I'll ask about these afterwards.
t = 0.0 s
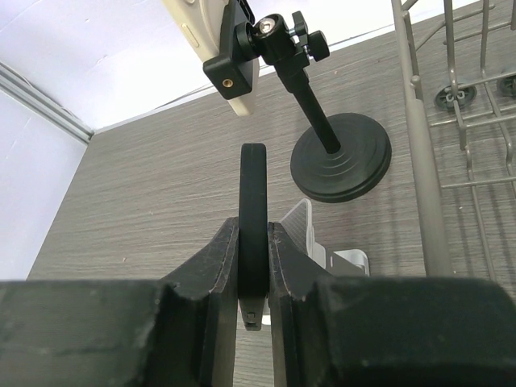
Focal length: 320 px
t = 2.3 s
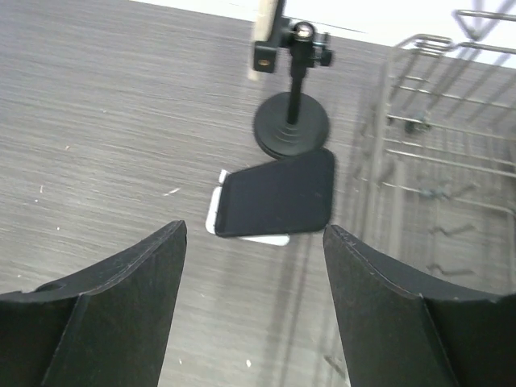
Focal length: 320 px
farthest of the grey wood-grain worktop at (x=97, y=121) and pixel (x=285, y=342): grey wood-grain worktop at (x=97, y=121)
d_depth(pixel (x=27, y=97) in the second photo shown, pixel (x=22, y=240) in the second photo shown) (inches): 2.9
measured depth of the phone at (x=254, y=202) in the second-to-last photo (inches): 5.1
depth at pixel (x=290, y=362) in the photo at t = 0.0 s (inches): 2.5
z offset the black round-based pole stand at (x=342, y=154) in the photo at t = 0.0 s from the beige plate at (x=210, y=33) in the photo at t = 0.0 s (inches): 4.6
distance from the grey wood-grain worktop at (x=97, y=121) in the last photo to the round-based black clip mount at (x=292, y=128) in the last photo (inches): 11.6
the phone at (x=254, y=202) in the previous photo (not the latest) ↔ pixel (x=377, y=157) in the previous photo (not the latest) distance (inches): 9.0
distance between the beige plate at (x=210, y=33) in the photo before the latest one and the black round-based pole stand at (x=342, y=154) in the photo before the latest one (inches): 7.2
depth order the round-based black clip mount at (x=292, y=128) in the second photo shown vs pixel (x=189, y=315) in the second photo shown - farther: round-based black clip mount at (x=292, y=128) in the second photo shown
